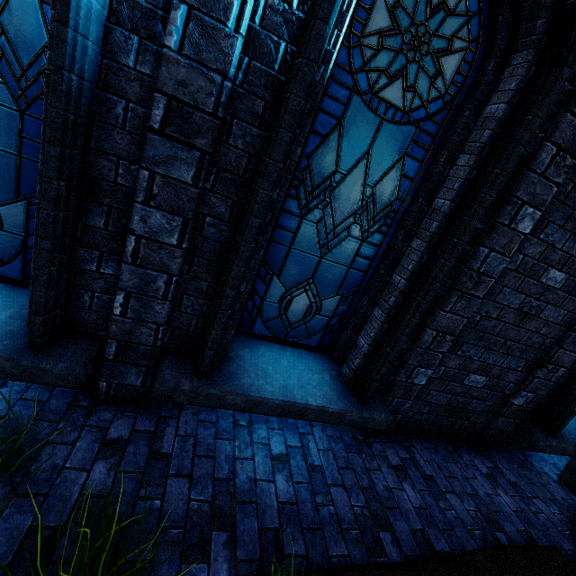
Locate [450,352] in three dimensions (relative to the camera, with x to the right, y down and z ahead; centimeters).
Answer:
(192, 76, 341)

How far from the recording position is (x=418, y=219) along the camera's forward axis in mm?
2928

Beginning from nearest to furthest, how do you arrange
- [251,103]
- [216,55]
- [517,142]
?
[216,55]
[251,103]
[517,142]

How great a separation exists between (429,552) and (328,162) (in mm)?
3645

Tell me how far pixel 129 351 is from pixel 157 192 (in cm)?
143

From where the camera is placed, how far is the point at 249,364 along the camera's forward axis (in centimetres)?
296

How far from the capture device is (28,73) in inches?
80.0

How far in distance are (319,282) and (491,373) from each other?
103 inches

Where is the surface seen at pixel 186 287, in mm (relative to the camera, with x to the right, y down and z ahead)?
(-874, -4, 2486)

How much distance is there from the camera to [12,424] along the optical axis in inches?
88.8

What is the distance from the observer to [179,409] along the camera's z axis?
2.94m

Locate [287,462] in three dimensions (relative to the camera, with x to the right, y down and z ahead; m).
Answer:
(0.00, 1.73, 2.87)

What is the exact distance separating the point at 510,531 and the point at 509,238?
3.15m

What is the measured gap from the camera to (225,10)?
5.67 feet

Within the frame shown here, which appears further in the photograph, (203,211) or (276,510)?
(276,510)

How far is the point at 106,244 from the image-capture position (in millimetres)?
2225

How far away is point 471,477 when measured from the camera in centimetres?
366

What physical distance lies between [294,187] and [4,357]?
262 centimetres

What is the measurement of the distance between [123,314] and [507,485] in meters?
5.05

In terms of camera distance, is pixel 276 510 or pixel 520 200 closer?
pixel 276 510

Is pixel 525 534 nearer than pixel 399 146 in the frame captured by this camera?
No

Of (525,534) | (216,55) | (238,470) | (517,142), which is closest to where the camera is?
(216,55)

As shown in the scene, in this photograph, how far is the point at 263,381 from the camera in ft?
9.32
